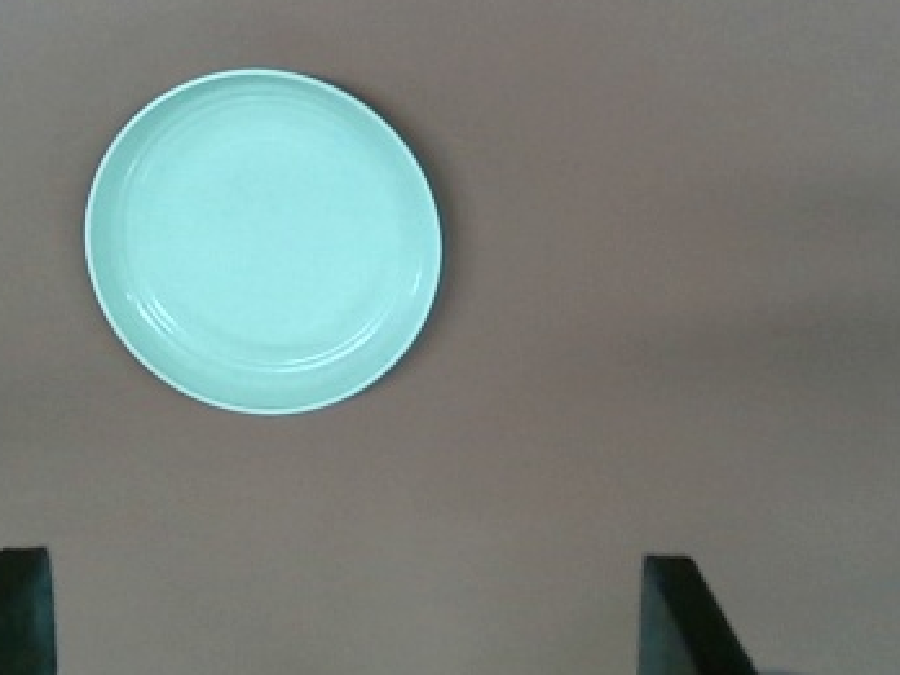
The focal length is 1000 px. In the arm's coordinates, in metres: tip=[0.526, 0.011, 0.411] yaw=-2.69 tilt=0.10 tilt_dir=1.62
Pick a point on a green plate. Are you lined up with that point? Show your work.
Green plate: at (262, 241)
Going straight down, the gripper lands at: (422, 179)
Gap right in the image: about -0.093 m
Gap up in the image: about -0.040 m
Image right, in the arm's axes = (cos(yaw), sin(yaw)) = (cos(-2.69), sin(-2.69)) = (-0.900, -0.436)
Image up, in the arm's axes = (-sin(yaw), cos(yaw)) = (0.436, -0.900)
Move = gap right * image right + gap up * image up = -0.093 * (-0.900, -0.436) + (-0.040) * (0.436, -0.900) = (0.066, 0.077) m
Target = tip + move = (0.526, 0.011) + (0.066, 0.077) = (0.592, 0.088) m
Length of the move = sqrt(0.066^2 + 0.077^2) = 0.101 m
Lined up (within 0.02 m)? 0.101 >= 0.02, so no
